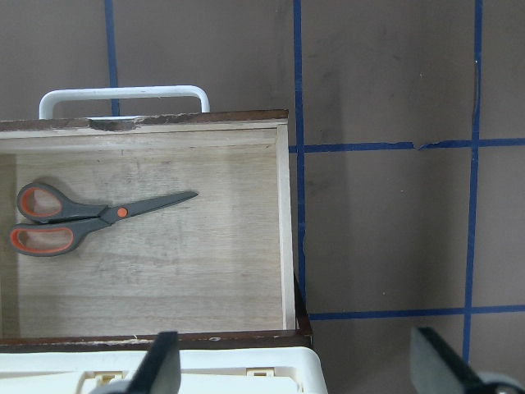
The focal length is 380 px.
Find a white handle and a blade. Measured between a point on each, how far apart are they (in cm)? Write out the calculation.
White handle: at (181, 90), depth: about 37.6 cm
Blade: at (111, 215), depth: about 40.3 cm
Offset across the image: about 14.9 cm
Depth offset = 40.3 - 37.6 = 2.7 cm
Total distance = sqrt(offset across the image^2 + depth offset^2) = sqrt(14.9^2 + 2.7^2) = 15.1 cm
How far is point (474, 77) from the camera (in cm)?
50.0
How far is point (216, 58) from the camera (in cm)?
49.4
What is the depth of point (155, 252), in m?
0.41
